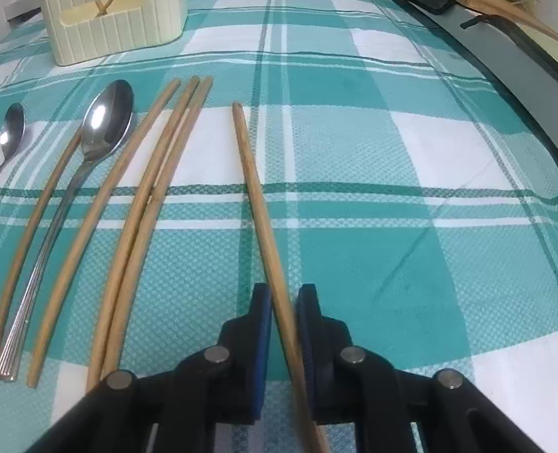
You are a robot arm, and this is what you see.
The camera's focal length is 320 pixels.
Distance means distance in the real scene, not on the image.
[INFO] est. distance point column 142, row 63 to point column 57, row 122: 0.10m
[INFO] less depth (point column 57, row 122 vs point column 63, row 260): point column 63, row 260
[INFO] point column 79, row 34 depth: 0.24m
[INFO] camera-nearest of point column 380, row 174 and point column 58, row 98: point column 380, row 174
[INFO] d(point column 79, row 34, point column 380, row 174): 0.32m
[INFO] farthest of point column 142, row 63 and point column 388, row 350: point column 142, row 63
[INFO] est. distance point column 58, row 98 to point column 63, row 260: 0.18m
